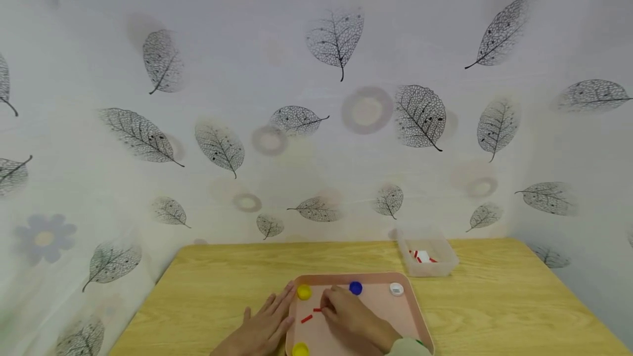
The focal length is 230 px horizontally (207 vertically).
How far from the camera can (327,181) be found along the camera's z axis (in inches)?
22.07

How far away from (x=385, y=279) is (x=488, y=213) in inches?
13.26

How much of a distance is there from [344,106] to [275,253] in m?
0.482

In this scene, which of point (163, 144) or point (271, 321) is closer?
point (271, 321)

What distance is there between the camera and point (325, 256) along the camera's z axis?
0.652m

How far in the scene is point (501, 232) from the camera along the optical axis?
644 mm

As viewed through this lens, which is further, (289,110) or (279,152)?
(279,152)

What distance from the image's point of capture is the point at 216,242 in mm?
700

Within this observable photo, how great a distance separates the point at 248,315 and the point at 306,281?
5.77 inches

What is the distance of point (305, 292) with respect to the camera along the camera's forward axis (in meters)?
0.551

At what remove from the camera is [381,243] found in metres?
0.672

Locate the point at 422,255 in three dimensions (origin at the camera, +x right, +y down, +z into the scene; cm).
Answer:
(27.8, 22.6, 61.7)

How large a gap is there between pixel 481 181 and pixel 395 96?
0.327 m

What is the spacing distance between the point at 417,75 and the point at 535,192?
481 mm

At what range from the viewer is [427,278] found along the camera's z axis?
57.3cm

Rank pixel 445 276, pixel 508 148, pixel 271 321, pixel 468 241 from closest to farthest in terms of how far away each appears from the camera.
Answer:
pixel 271 321, pixel 508 148, pixel 445 276, pixel 468 241

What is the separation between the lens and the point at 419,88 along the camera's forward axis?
435 mm

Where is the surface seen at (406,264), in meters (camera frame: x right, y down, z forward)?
(0.231, 0.251, 0.607)

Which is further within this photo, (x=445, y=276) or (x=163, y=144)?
(x=445, y=276)

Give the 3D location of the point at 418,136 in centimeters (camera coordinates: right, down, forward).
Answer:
(21.3, -9.7, 49.1)

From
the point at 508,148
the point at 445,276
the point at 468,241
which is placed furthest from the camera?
the point at 468,241

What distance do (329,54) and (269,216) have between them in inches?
17.54

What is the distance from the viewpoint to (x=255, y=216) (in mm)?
637
